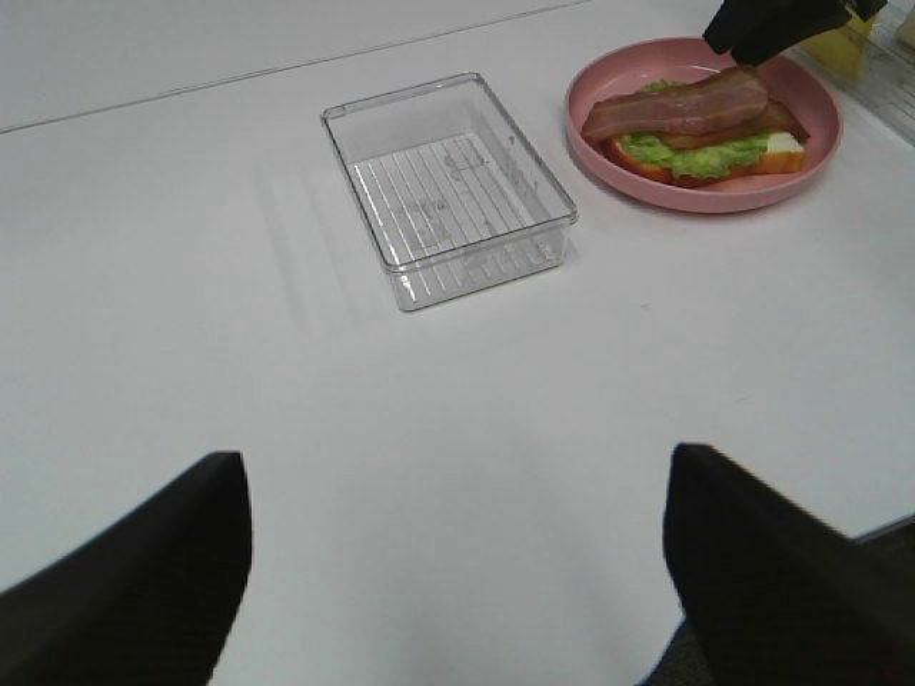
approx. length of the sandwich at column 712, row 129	15.3 centimetres
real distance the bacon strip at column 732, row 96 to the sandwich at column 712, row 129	2.9 centimetres
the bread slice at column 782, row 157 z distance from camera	52.5 centimetres
